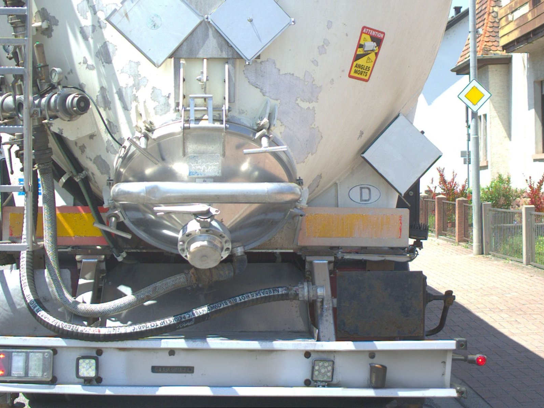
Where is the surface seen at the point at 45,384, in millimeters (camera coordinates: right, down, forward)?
(-988, 781, 5073)

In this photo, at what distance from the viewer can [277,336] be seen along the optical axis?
5.56 m

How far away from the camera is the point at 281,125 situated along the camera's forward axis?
17.1ft

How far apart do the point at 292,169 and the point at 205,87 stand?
2.26 feet

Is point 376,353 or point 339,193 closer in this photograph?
point 376,353

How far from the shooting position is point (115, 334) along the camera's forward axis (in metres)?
5.61

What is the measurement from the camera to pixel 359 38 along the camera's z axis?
211 inches

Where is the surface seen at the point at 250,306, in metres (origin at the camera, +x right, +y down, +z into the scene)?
(-0.10, 0.49, 5.61)

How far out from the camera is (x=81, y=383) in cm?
508

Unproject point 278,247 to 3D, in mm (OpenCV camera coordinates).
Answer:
(30, 213, 5791)

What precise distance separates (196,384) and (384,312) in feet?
3.04

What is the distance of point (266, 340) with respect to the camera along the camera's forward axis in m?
5.59

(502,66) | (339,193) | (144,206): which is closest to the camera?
(144,206)

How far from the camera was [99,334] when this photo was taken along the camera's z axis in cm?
534

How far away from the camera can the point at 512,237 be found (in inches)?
736

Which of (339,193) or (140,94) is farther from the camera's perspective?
(339,193)

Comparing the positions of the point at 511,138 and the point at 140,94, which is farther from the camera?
the point at 511,138

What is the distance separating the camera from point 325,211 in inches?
234

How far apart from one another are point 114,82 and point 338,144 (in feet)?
3.60

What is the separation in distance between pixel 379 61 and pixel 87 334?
185 centimetres

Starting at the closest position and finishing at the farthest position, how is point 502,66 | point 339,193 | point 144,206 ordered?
1. point 144,206
2. point 339,193
3. point 502,66

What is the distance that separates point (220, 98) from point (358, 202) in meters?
1.14

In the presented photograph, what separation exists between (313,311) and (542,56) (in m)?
23.4
